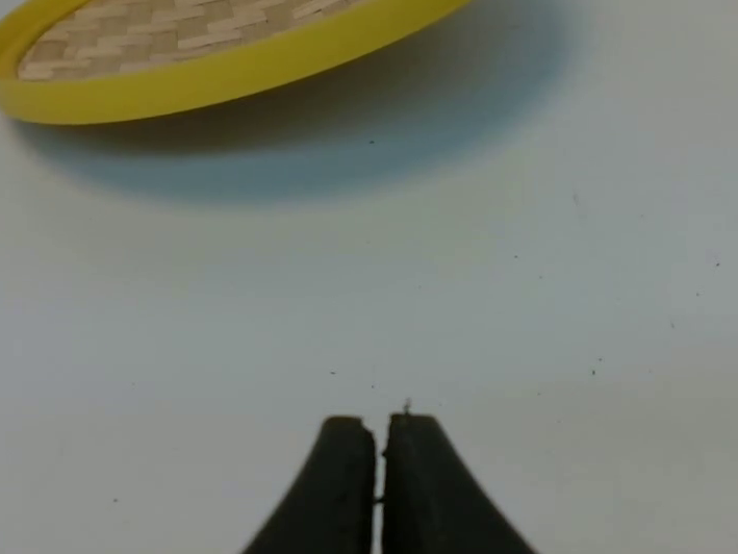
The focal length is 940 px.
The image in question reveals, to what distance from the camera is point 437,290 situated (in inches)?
12.22

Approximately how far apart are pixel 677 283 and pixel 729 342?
0.028m

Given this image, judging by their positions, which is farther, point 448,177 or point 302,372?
point 448,177

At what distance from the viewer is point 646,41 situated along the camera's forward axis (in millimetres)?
427

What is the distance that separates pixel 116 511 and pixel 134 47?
8.94 inches

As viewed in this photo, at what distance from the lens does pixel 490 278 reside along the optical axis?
313 mm

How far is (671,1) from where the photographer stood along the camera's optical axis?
17.93 inches

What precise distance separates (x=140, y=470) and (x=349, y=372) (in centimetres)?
6.7

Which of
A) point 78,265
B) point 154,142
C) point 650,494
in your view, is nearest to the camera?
point 650,494

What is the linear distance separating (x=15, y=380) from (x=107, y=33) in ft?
0.654

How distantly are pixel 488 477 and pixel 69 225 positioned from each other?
0.600ft

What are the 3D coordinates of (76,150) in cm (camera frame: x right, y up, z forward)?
(-11.9, 5.2, 38.1)

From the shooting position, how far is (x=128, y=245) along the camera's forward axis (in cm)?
33.5

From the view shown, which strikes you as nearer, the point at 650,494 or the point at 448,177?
the point at 650,494

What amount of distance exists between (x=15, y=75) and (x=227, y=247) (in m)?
0.142

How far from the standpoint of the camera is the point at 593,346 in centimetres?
28.9

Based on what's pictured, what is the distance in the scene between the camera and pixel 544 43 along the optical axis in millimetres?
430

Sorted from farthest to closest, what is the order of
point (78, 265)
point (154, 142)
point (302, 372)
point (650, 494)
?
point (154, 142), point (78, 265), point (302, 372), point (650, 494)

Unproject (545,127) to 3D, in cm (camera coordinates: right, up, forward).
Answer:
(7.1, 6.0, 37.8)

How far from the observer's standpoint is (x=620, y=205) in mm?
340

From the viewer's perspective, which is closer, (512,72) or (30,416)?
(30,416)

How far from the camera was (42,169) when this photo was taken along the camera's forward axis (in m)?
0.372

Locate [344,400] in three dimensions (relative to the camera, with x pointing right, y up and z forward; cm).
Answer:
(-0.7, -3.6, 27.7)
